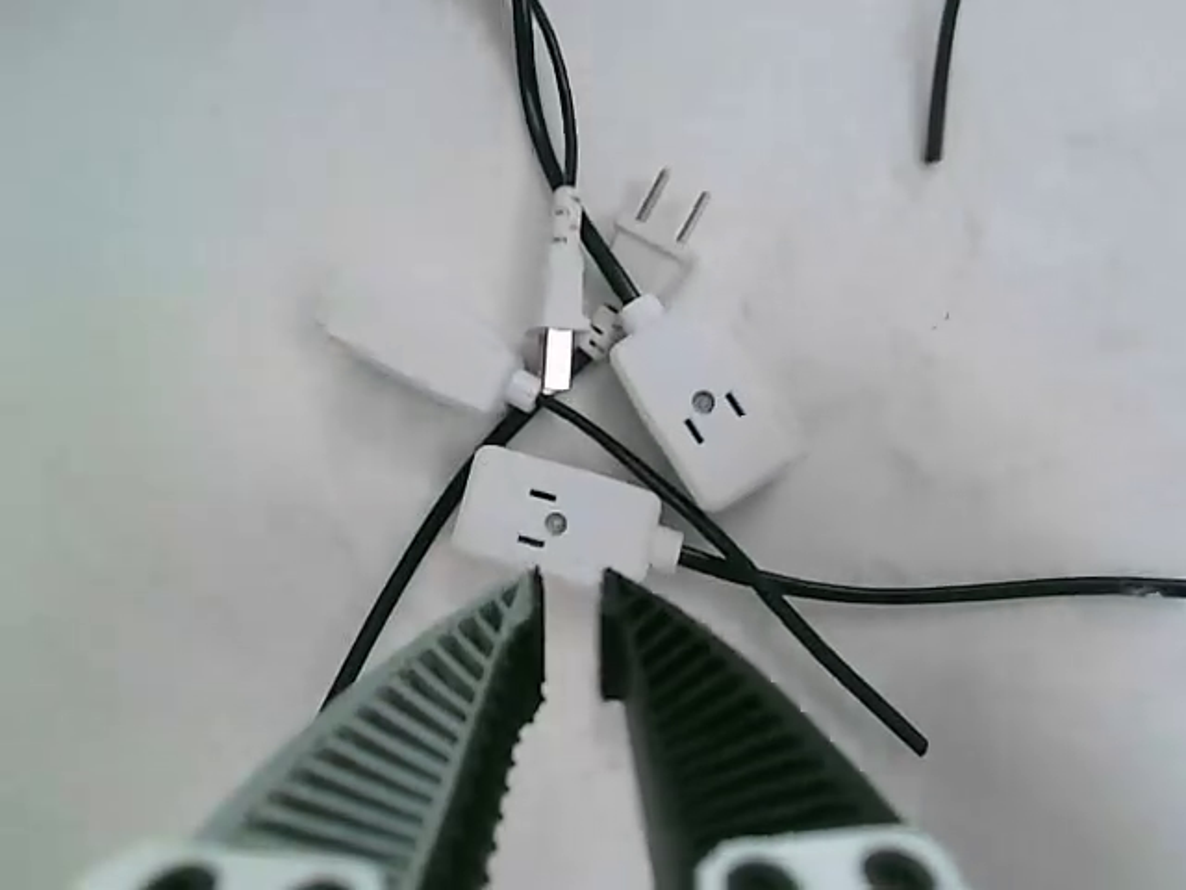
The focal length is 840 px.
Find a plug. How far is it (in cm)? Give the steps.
Location: (532, 510)
Edges: (463, 496), (678, 554)
Apparent span = √((678 − 463)² + (554 − 496)²) = 223 px
Actual span ≈ 5.3 cm
Distance from the camera = focal length × actual span / apparent span = 840 × 5.3 / 223 = 20.0 cm
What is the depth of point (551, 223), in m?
0.201
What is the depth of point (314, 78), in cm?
20.3
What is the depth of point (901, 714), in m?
0.208
